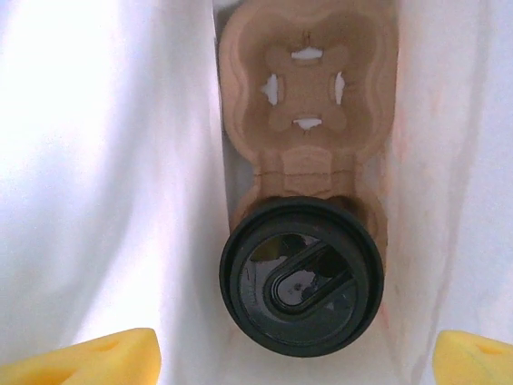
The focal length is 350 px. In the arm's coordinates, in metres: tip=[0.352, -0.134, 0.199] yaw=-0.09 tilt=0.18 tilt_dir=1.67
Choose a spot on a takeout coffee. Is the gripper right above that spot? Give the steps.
Takeout coffee: pixel (301, 277)
Spot straight below the gripper: (302, 238)
Offset right in the image: about 0.000 m
Offset up in the image: about -0.023 m
Image right, in the arm's axes = (cos(yaw), sin(yaw)) = (cos(-0.09), sin(-0.09)) = (0.996, -0.090)
Image up, in the arm's axes = (-sin(yaw), cos(yaw)) = (0.090, 0.996)
Move = offset right * image right + offset up * image up = 0.000 * (0.996, -0.090) + (-0.023) * (0.090, 0.996) = (-0.002, -0.023) m
New position = tip + move = (0.352, -0.134) + (-0.002, -0.023) = (0.350, -0.157) m
Distance to move = sqrt((-0.002)^2 + (-0.023)^2) = 0.023 m
Lined up (within 0.02 m)? 0.023 >= 0.02, so no
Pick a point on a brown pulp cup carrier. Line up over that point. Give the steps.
Brown pulp cup carrier: pixel (306, 91)
Spot straight below the gripper: (302, 238)
Offset right in the image: about 0.000 m
Offset up in the image: about 0.073 m
Image right, in the arm's axes = (cos(yaw), sin(yaw)) = (cos(-0.09), sin(-0.09)) = (0.996, -0.090)
Image up, in the arm's axes = (-sin(yaw), cos(yaw)) = (0.090, 0.996)
Move = offset right * image right + offset up * image up = 0.000 * (0.996, -0.090) + 0.073 * (0.090, 0.996) = (0.007, 0.073) m
New position = tip + move = (0.352, -0.134) + (0.007, 0.073) = (0.359, -0.061) m
Distance to move = sqrt(0.007^2 + 0.073^2) = 0.073 m
Lined up to begin with (within 0.02 m)? 0.073 >= 0.02, so no
